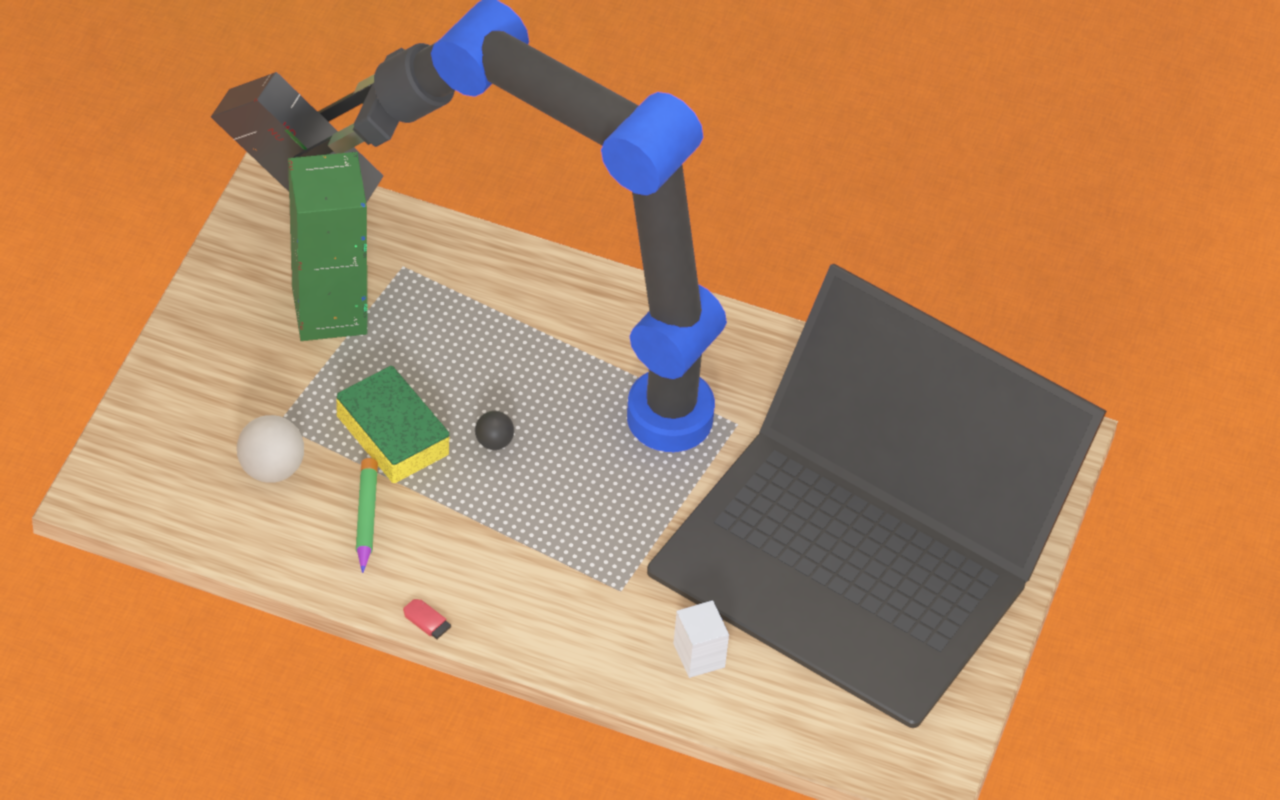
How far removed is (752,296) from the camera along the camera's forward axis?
5.017 metres

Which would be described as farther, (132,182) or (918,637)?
(132,182)

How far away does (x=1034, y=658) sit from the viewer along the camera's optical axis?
469.6cm

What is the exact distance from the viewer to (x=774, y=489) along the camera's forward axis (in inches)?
155.43

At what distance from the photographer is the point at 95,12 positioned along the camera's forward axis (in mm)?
5260

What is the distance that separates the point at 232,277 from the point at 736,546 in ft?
2.012

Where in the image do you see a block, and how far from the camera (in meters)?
[701,639], 3.779 meters

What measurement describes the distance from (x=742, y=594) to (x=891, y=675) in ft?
0.552

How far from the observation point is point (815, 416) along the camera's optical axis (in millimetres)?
3962

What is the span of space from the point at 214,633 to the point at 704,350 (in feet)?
3.283

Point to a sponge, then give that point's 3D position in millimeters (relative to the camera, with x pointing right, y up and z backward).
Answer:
[392, 424], at (-246, -24, -3944)

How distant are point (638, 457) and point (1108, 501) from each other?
1.041 metres

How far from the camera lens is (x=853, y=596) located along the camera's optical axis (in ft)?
12.705

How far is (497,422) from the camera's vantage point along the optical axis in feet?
12.953

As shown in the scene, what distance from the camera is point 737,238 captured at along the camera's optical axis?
5075mm

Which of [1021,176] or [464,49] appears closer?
[464,49]

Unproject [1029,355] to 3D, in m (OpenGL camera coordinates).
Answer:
(0.489, 0.056, -4.981)

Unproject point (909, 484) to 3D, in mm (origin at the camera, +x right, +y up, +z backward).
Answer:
(267, -84, -3931)

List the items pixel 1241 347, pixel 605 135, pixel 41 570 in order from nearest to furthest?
pixel 605 135, pixel 41 570, pixel 1241 347
